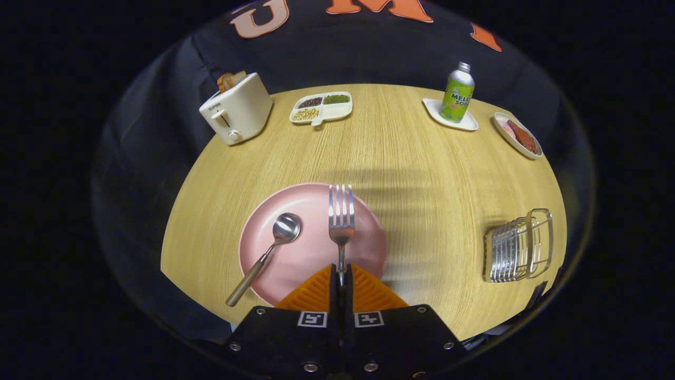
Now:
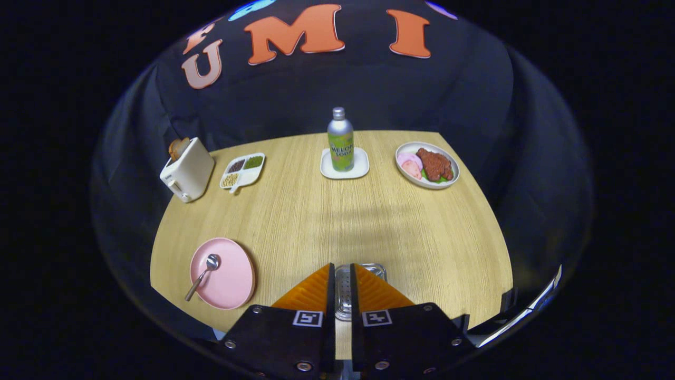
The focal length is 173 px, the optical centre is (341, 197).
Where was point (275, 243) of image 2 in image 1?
[401, 191]
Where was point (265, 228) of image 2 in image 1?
[380, 171]
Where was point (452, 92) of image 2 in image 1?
[517, 81]
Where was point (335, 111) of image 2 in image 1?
[462, 63]
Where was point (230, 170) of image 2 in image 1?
[301, 106]
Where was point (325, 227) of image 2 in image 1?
[459, 175]
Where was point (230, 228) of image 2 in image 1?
[317, 170]
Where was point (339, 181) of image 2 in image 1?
[453, 130]
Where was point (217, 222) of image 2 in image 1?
[288, 164]
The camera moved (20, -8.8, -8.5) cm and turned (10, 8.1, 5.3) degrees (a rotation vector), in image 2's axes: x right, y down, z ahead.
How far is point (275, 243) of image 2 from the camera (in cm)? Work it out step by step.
In image 1: (401, 191)
Lens distortion: too large to triangulate
Depth by eye ≈ 34.5 cm
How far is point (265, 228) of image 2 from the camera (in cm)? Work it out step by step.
In image 1: (380, 171)
Lens distortion: too large to triangulate
Depth by eye ≈ 37.1 cm
